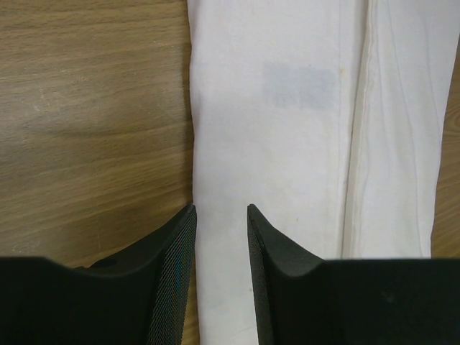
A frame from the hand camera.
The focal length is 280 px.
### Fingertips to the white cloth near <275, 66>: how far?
The white cloth near <275, 66> is 107 mm away.

